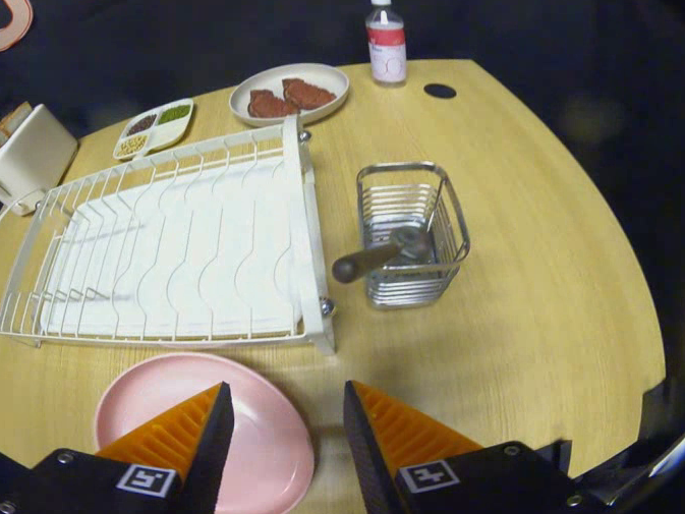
1. Check whether the distance from the camera to the point at x=530, y=125 exceeds 70 centimetres.
A: Yes B: No
B
2. How far back is the rack at pixel x=162, y=246 relative to the plate at pixel x=243, y=445, as seen by the camera?
A: 6 centimetres B: 12 centimetres
B
3. From the camera's point of view, which is nearer: the point at x=346, y=248 or the tabletop at pixel x=538, y=354?
A: the tabletop at pixel x=538, y=354 B: the point at x=346, y=248
A
4. What is the direct line distance between the spoon at pixel x=373, y=258 and the rack at pixel x=162, y=246?
A: 49 centimetres B: 27 centimetres
B
5. How far is the point at x=42, y=315 from me, looking through this camera?
A: 16 centimetres B: 54 centimetres C: 9 centimetres D: 29 centimetres
D
